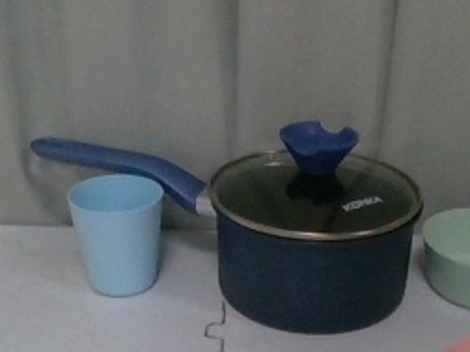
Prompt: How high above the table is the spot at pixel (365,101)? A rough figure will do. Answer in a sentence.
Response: Measured up from the table, the spot at pixel (365,101) is at 0.14 m.

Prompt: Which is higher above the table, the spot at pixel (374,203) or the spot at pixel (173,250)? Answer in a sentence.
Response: Of the spot at pixel (374,203) and the spot at pixel (173,250), the spot at pixel (374,203) is higher.

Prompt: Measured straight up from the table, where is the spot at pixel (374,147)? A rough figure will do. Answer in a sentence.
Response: Relative to the table, the height of the spot at pixel (374,147) is 0.09 m.

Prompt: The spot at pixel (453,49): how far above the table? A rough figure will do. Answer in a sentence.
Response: Relative to the table, the height of the spot at pixel (453,49) is 0.19 m.

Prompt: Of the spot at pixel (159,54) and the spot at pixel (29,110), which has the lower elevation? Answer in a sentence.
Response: Of the spot at pixel (159,54) and the spot at pixel (29,110), the spot at pixel (29,110) is lower.

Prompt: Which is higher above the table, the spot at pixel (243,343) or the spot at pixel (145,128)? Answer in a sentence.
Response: Of the spot at pixel (243,343) and the spot at pixel (145,128), the spot at pixel (145,128) is higher.

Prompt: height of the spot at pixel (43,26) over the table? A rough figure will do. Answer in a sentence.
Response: Relative to the table, the height of the spot at pixel (43,26) is 0.20 m.

